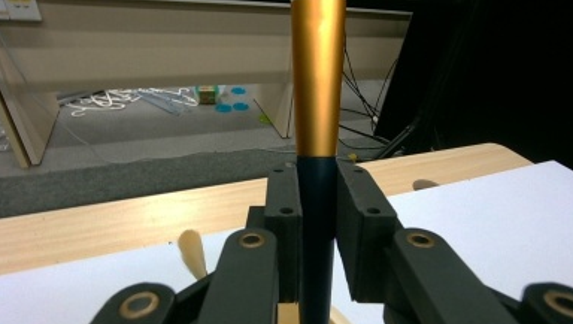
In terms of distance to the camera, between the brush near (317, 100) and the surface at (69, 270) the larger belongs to the surface at (69, 270).
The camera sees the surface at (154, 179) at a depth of 141.9 cm.
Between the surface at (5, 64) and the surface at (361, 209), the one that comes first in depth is the surface at (361, 209).
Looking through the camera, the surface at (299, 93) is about 8.5 cm away.
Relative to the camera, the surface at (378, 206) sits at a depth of 7.4 cm.
